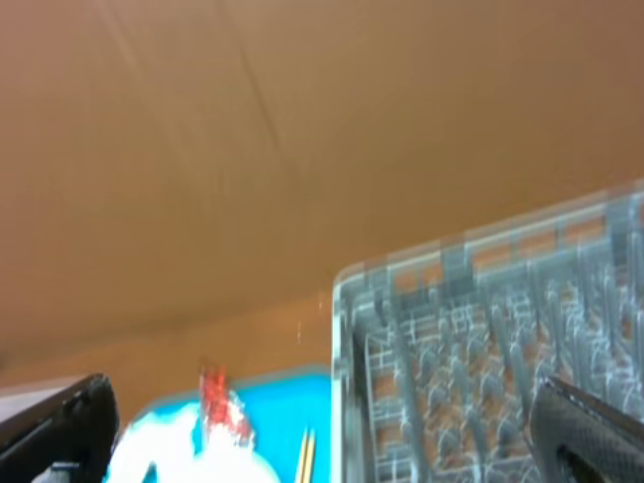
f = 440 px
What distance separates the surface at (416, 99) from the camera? 22.0 inches
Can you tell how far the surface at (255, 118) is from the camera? 23.2 inches
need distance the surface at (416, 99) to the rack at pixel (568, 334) 12.9 inches
